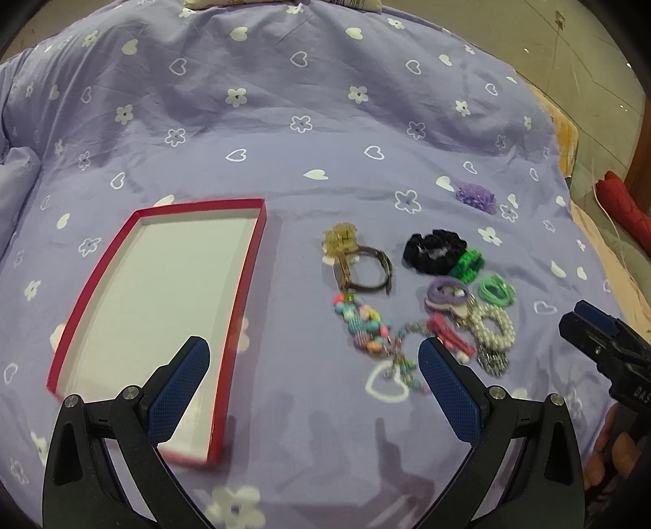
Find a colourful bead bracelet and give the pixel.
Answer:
(363,325)

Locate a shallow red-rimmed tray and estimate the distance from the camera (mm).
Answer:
(197, 278), 253 mm

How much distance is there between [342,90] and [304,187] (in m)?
0.266

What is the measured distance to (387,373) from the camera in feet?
0.622

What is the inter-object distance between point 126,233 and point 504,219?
0.624 m

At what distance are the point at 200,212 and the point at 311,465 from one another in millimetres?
315

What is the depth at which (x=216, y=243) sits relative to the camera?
0.941ft

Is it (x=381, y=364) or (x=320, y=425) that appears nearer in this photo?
(x=320, y=425)

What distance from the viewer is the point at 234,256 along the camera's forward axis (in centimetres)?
27.3

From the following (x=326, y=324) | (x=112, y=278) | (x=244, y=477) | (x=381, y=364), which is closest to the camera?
(x=244, y=477)

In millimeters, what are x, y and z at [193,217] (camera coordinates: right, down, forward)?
(-167, -69, 314)

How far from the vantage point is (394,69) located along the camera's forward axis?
1.246 feet

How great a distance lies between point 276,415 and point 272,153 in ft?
1.233

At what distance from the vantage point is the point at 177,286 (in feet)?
0.806

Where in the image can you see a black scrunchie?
(433, 250)

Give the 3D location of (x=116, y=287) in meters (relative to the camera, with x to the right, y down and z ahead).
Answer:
(-0.243, 0.025, 0.239)

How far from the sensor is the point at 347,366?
195 mm

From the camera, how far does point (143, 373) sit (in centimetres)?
17.8

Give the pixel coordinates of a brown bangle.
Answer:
(368, 268)

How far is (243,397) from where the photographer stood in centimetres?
17.1

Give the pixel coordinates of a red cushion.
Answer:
(624,207)

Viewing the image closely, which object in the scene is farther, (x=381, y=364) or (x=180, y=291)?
(x=180, y=291)
